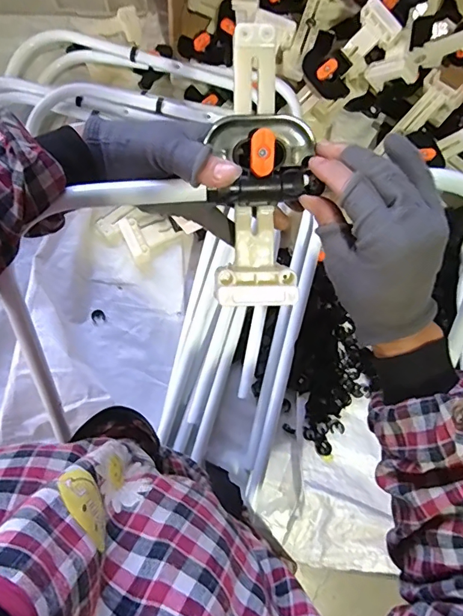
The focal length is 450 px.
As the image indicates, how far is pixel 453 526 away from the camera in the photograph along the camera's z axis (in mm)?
294

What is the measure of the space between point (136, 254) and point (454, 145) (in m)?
0.52

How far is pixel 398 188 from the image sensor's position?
28.4 centimetres

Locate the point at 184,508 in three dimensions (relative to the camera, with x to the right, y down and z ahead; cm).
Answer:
(-2.5, 10.8, 24.6)

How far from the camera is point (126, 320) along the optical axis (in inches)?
26.42

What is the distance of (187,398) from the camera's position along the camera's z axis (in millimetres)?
612

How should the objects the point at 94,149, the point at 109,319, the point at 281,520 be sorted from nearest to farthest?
the point at 94,149 → the point at 281,520 → the point at 109,319

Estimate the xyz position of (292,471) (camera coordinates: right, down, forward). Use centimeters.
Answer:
(8.3, 22.2, 61.9)

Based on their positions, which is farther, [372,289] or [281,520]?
[281,520]

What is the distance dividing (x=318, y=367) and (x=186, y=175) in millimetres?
417

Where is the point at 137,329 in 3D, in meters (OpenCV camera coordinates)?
(-0.138, 0.032, 0.668)

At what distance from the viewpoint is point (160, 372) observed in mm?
652

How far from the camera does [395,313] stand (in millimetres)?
301

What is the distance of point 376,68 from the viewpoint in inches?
26.00

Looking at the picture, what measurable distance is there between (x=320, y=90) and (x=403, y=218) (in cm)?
46.8

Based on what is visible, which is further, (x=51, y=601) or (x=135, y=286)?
(x=135, y=286)

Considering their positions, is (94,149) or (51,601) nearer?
(51,601)

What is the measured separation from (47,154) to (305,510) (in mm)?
518

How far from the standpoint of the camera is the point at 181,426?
0.61 meters

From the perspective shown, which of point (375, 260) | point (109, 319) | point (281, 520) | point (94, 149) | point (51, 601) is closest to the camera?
point (51, 601)

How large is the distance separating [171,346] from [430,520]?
1.407ft

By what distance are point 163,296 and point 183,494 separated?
446mm

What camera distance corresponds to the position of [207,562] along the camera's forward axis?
0.21 meters
